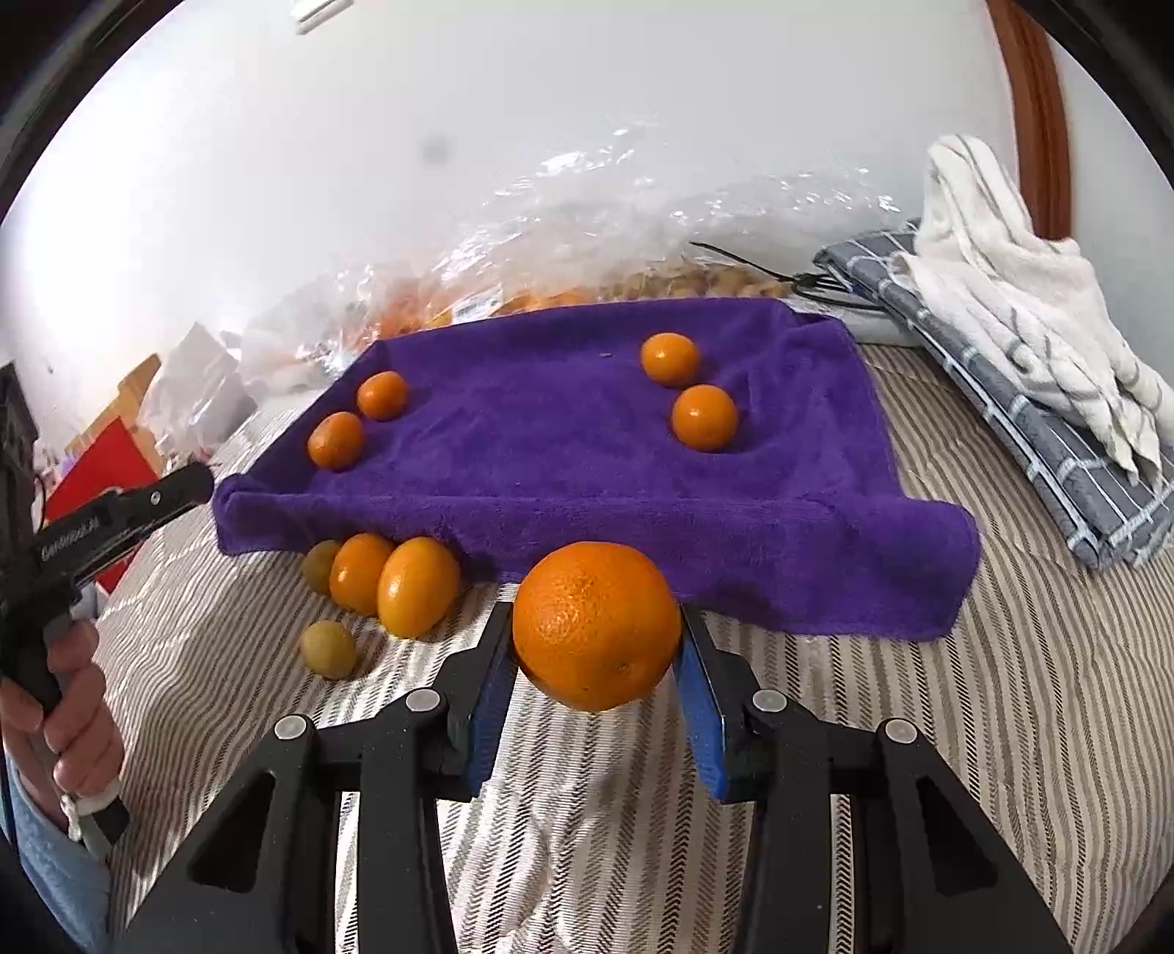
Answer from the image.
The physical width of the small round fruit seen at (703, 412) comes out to 0.031 m.
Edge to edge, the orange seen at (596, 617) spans 0.039 m.
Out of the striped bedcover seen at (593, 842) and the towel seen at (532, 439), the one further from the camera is the towel.
